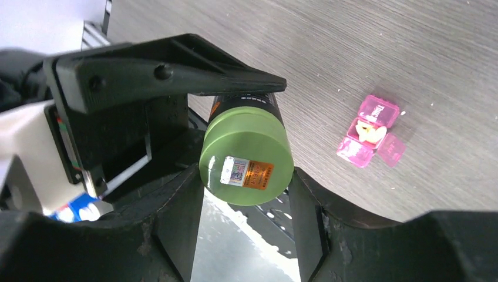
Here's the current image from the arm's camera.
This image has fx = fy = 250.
longest side of the green cylindrical bottle near (246, 163): 2.6 inches
the green cylindrical bottle near (246, 163)_width: 1.7 inches
more distant: the pill box near (379, 111) or the green cylindrical bottle near (246, 163): the pill box
